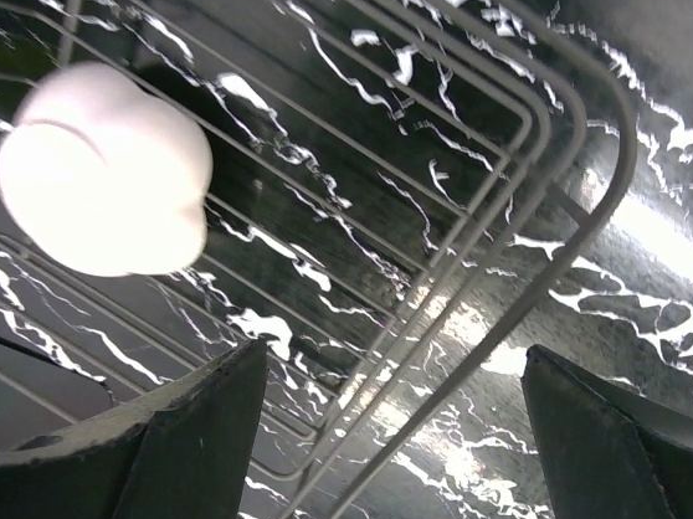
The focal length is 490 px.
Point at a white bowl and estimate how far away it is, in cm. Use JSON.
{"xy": [99, 169], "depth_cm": 19.4}
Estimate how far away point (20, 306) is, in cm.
32.3
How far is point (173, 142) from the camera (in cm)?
20.6
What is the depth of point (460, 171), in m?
0.220
